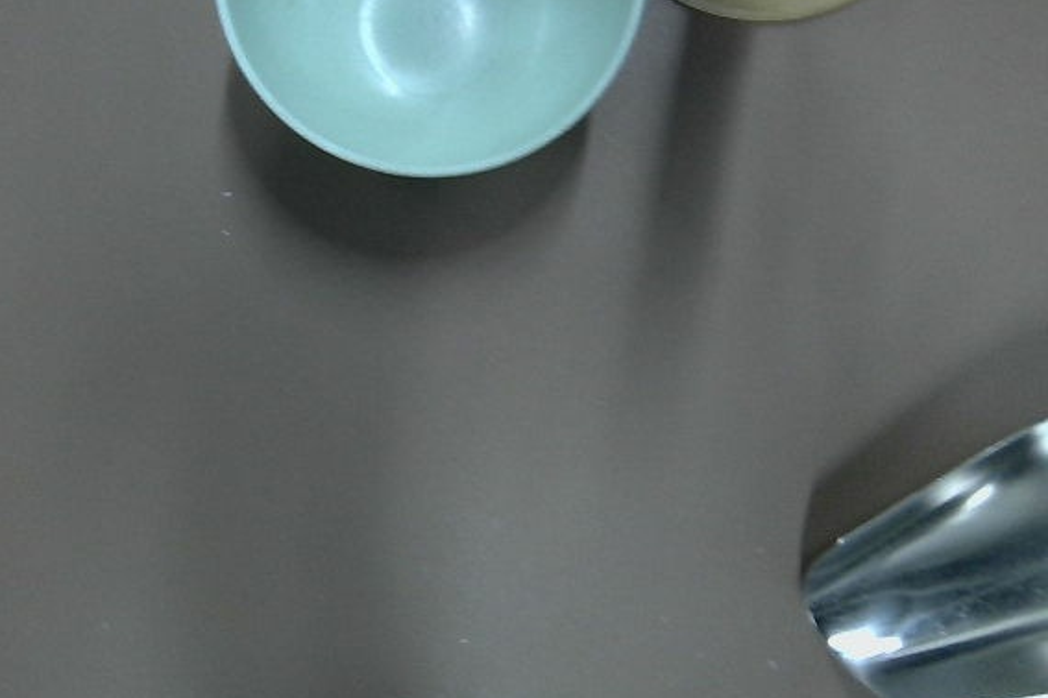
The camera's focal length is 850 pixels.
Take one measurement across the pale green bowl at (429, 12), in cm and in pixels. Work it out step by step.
Physical size ≈ 12.9 cm
Opposite edges: (219, 21), (640, 21)
Size in the image = 640 - 219 = 421 px
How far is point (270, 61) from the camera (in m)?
0.282
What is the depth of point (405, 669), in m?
0.314
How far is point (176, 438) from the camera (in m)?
0.315
